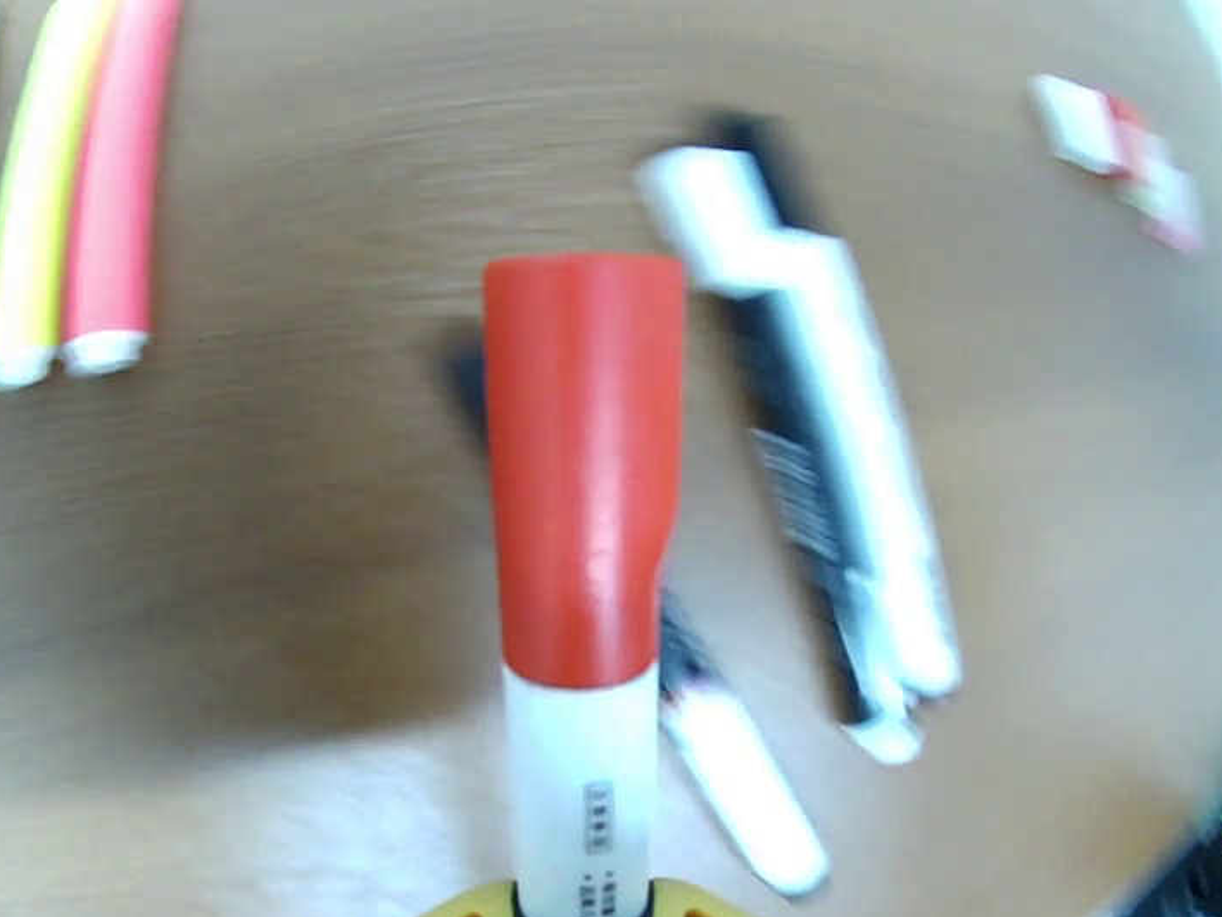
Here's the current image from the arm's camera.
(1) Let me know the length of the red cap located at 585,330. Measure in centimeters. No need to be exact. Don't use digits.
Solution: Four centimetres
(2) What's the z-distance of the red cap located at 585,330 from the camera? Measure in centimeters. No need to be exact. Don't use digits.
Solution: Six centimetres
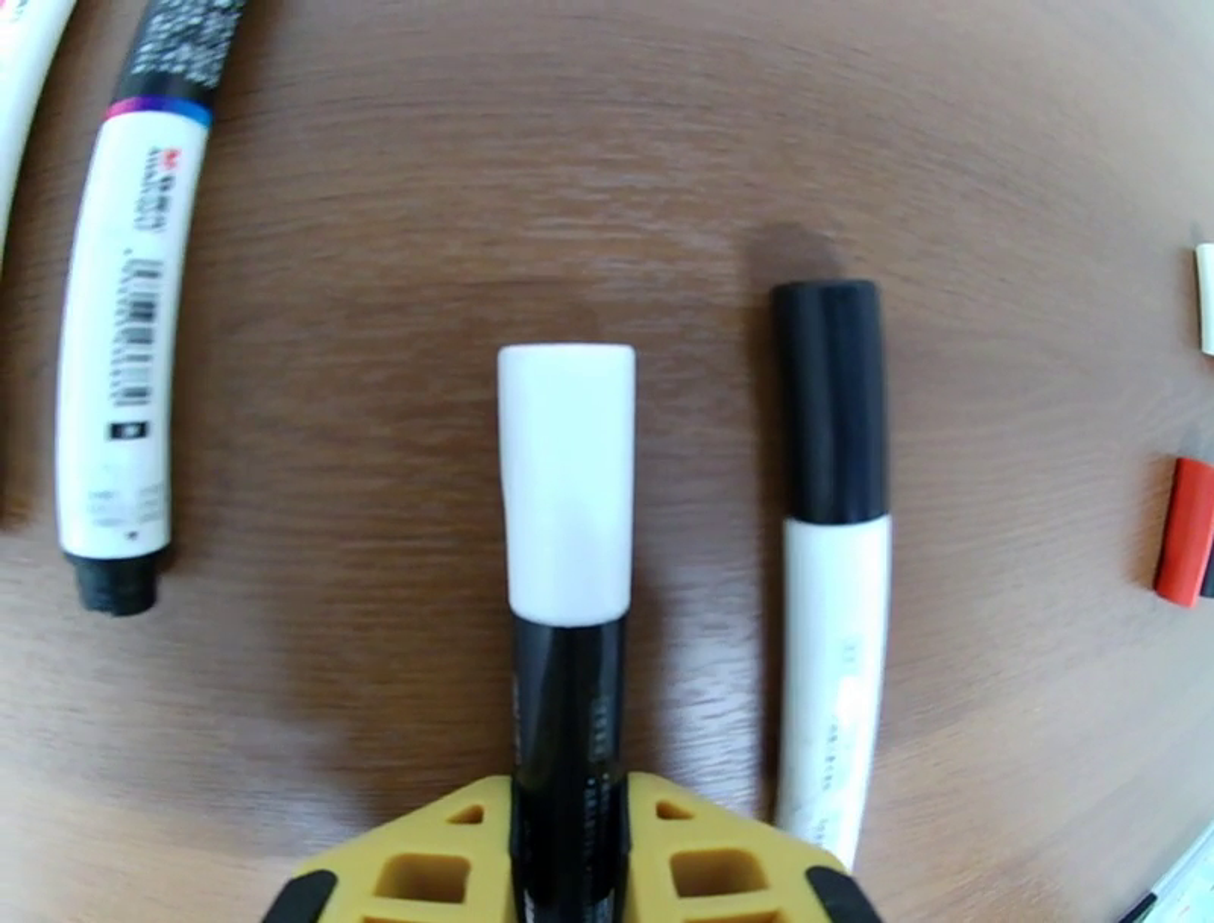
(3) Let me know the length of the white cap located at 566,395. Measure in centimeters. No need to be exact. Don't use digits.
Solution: Three centimetres
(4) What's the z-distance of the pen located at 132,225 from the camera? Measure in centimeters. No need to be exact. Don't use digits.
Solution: Six centimetres
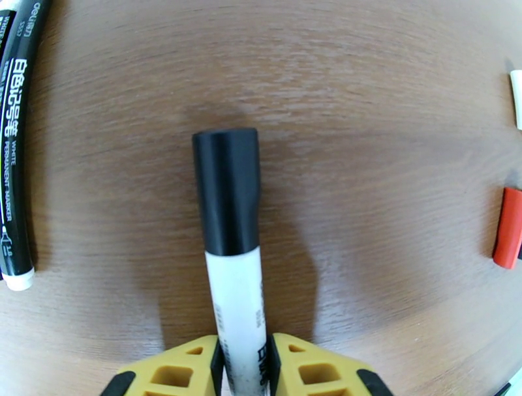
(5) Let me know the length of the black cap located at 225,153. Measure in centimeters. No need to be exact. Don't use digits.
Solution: Three centimetres
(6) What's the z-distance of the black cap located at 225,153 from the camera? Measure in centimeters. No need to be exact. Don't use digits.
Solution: Six centimetres
